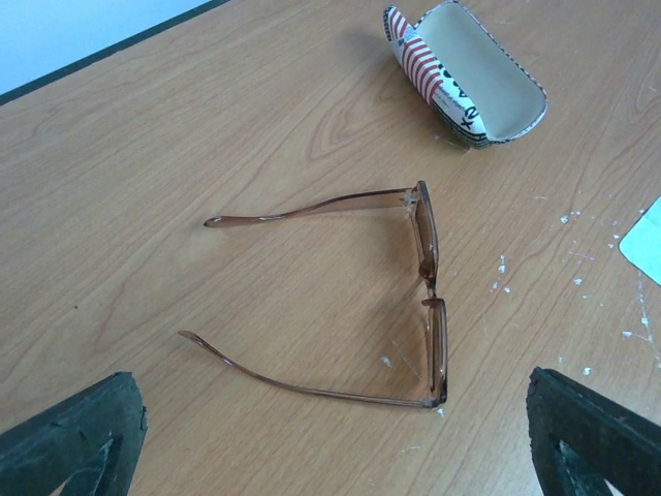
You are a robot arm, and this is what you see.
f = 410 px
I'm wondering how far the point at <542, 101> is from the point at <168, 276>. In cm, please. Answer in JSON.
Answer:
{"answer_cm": 31.4}
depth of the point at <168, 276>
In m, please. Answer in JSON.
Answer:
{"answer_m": 0.259}
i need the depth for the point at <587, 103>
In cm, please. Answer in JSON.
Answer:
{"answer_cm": 40.7}
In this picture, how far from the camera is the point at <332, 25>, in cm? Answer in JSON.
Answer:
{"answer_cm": 41.4}
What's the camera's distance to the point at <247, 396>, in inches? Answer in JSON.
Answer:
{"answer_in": 9.1}
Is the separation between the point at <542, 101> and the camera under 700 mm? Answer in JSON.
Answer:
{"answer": true}
